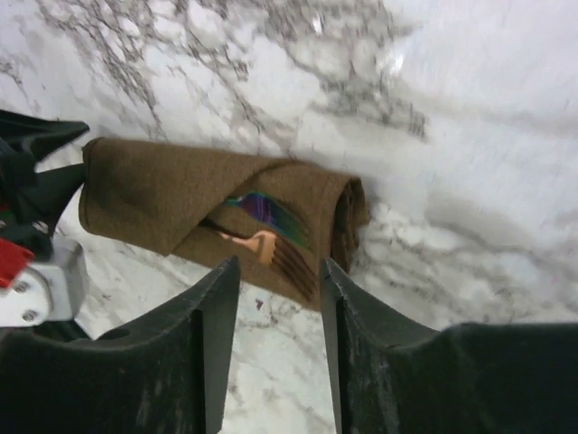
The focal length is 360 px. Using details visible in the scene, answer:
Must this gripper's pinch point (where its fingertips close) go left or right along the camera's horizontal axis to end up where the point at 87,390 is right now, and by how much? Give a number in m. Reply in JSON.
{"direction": "left", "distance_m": 0.021}

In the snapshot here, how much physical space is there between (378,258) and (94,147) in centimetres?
24.6

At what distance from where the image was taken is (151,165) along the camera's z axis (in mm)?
263

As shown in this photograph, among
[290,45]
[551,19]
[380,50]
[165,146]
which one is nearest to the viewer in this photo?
[551,19]

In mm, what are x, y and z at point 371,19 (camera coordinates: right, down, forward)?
(43, -108, 190)

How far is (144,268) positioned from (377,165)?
0.240 metres

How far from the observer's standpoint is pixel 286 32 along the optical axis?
214mm

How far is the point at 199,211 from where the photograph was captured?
244 millimetres

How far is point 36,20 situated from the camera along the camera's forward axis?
1.049 ft

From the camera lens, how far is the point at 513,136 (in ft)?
0.567

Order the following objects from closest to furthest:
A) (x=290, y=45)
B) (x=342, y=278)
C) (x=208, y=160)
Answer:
(x=342, y=278) < (x=290, y=45) < (x=208, y=160)

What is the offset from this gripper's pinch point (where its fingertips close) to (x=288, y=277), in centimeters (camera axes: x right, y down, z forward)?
(0.4, 1.9, 9.1)

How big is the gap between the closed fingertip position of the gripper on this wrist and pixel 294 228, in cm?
6.7

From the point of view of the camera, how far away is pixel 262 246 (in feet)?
0.804

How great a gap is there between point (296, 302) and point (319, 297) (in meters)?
0.041

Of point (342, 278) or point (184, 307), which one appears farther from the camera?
point (342, 278)

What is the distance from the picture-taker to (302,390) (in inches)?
10.93

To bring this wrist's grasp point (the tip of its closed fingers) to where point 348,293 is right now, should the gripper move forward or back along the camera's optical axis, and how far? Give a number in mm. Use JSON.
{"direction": "back", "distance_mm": 49}

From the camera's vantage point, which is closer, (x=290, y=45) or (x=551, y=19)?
(x=551, y=19)

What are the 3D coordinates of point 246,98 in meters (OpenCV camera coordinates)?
(-0.031, -0.082, 0.238)

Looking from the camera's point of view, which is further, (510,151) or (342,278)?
(510,151)

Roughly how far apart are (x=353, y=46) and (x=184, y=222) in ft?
0.524

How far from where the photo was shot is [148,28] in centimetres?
26.2

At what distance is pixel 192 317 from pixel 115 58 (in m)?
0.281

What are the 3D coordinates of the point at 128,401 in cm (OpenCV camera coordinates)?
(-2.6, 2.9, 5.6)

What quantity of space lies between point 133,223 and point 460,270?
0.790ft

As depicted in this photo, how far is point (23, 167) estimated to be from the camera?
0.200 meters
